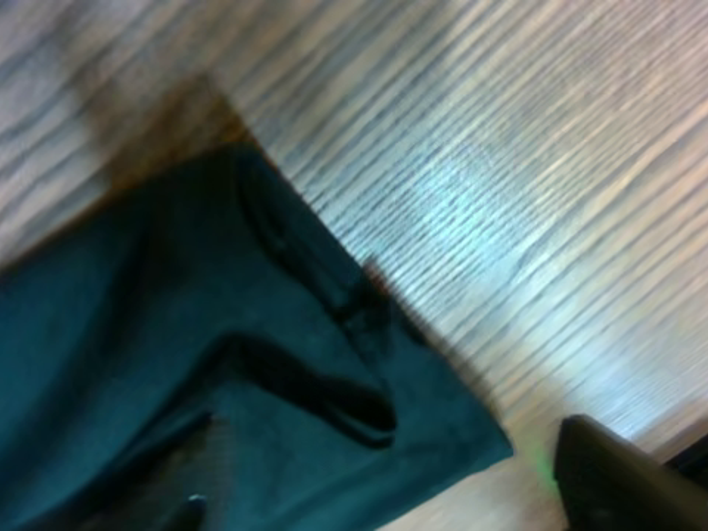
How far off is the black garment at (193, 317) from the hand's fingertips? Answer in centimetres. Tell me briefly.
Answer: Measured from the fingertips, the black garment at (193, 317) is 7.7 centimetres away.
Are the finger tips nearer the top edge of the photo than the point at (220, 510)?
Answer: Yes.
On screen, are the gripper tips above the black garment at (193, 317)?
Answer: No.
